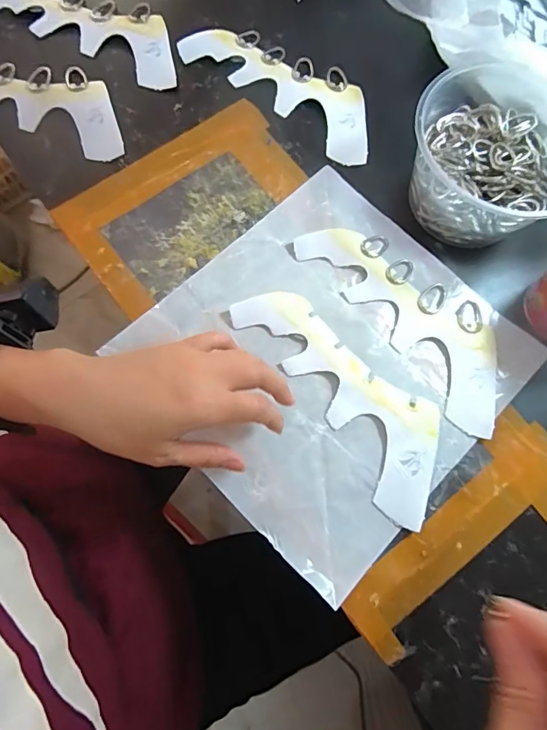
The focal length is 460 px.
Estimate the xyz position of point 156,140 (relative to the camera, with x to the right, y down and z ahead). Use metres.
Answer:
(-0.114, -0.217, 0.439)

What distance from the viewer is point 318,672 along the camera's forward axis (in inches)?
37.52

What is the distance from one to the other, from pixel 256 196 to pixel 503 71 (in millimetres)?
232

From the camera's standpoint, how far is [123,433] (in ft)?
0.890

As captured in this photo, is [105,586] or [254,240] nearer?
[105,586]

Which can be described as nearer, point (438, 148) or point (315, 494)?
point (315, 494)

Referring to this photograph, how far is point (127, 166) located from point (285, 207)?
0.156m

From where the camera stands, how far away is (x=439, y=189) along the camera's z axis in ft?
1.266

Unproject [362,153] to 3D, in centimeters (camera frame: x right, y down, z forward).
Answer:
(8.5, -20.1, 43.6)

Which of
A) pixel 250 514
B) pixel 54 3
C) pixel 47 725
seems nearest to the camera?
pixel 47 725

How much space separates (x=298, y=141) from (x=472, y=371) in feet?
0.892

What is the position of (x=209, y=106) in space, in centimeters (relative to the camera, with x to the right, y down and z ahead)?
(-6.4, -25.9, 45.6)

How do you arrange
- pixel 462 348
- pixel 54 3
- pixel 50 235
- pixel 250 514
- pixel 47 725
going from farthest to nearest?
pixel 50 235, pixel 54 3, pixel 462 348, pixel 250 514, pixel 47 725

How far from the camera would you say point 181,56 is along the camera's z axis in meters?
0.464

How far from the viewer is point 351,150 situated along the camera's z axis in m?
0.436

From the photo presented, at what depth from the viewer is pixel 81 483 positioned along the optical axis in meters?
0.405

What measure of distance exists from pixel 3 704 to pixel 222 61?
0.538m

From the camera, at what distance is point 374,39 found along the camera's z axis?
49.2 centimetres

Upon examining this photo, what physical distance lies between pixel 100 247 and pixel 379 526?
1.066 feet

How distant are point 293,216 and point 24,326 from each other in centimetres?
24.2

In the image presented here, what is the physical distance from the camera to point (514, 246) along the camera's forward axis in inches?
16.88

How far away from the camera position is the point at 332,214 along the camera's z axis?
421 millimetres
